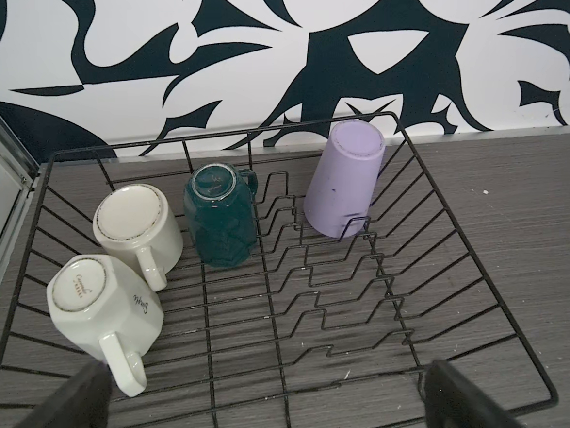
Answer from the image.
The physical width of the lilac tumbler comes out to 71 mm.
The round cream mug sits 339 mm from the camera.
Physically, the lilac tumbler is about 151 mm in length.
